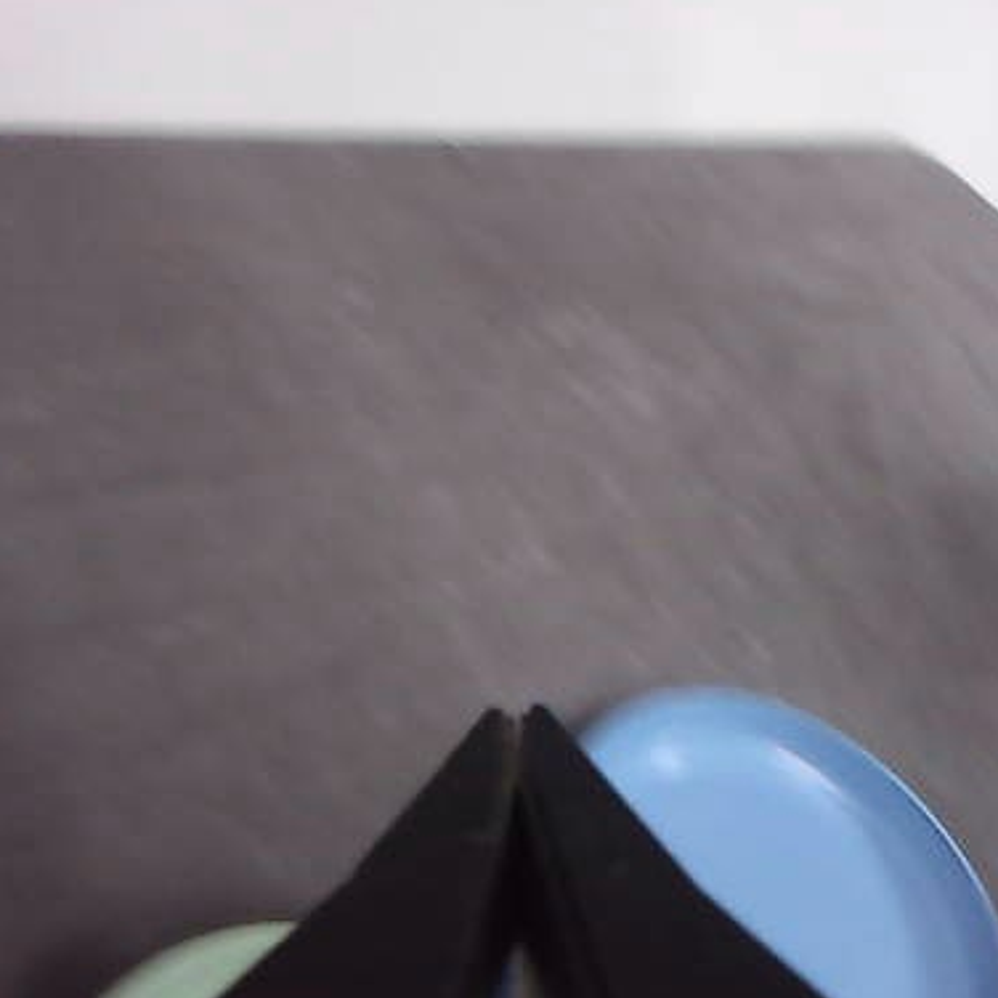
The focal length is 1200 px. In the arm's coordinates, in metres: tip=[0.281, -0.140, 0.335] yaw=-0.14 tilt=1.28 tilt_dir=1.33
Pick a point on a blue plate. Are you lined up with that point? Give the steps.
Blue plate: pixel (794, 879)
Spot straight below the gripper: below the image
Error right in the image ~ 0.205 m
Error up in the image ~ 0.203 m
Image right, in the arm's axes = (cos(yaw), sin(yaw)) = (cos(-0.14), sin(-0.14)) = (0.990, -0.140)
Image up, in the arm's axes = (-sin(yaw), cos(yaw)) = (0.140, 0.990)
Move = error right * image right + error up * image up = 0.205 * (0.990, -0.140) + 0.203 * (0.140, 0.990) = (0.231, 0.172) m
New position = tip + move = (0.281, -0.140) + (0.231, 0.172) = (0.512, 0.032) m
Length of the move = sqrt(0.231**2 + 0.172**2) = 0.288 m
Lined up (within 0.02 m)? 0.288 >= 0.02, so no
